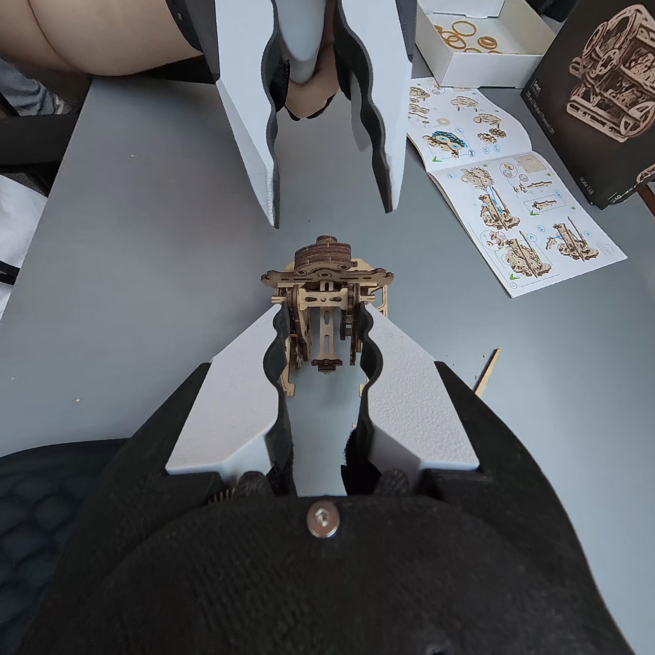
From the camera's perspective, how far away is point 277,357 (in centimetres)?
10.2

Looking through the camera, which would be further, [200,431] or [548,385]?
[548,385]

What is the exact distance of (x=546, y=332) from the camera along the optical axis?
0.224 meters

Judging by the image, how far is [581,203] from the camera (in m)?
0.289

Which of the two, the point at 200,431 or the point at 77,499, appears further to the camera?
the point at 77,499

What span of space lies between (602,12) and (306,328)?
0.415 m

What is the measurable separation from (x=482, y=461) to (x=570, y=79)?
0.437 meters

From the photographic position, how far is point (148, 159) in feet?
0.821

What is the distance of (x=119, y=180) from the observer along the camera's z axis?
0.780ft

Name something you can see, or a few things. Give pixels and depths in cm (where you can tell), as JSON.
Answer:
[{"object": "white tray", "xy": [475, 53]}, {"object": "dark box", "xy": [602, 106], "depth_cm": 26.8}, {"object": "open manual", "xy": [510, 198], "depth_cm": 27.7}]

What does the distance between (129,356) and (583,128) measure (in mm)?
471

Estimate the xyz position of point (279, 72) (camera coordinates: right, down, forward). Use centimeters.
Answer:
(-2.6, -13.8, 14.8)

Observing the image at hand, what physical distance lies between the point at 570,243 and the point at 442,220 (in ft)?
0.414

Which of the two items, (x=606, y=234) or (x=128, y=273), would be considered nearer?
(x=128, y=273)

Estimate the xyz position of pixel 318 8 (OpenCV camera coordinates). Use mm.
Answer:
(-5, -165, 142)

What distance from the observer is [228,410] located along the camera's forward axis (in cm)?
7.6

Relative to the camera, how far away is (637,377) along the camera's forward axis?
21.6 cm

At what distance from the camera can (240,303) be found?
20.7 cm
